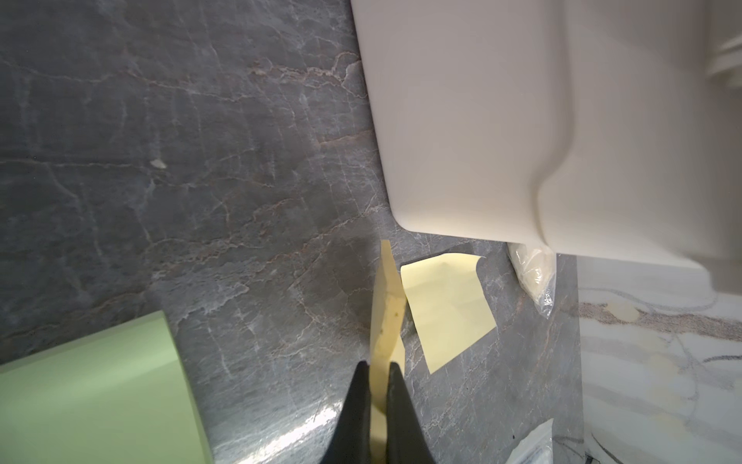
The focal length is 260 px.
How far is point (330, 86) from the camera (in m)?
0.158
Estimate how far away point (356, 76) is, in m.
0.169
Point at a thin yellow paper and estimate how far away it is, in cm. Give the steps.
Position in the image: (452, 314)
Endpoints: (437, 256), (465, 349)
Apparent span = √((465 − 437)² + (349 − 256)²) = 97 px
Actual span ≈ 9.1 cm
Depth = focal length × actual span / apparent span = 260 × 9.1 / 97 = 24.4 cm
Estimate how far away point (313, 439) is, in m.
0.148
